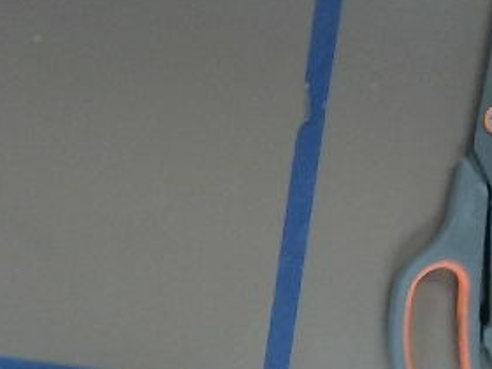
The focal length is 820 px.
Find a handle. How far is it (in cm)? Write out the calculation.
Position in the image: (454, 253)
Edge pixels: (392, 299), (478, 299)
Apparent span = 478 − 392 = 86 px
True span ≈ 3.2 cm
Distance from the camera = focal length × true span ÷ apparent span = 820 × 3.2 ÷ 86 = 30.5 cm
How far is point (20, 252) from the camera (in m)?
0.311
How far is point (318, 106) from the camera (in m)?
0.306
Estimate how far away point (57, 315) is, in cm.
31.4
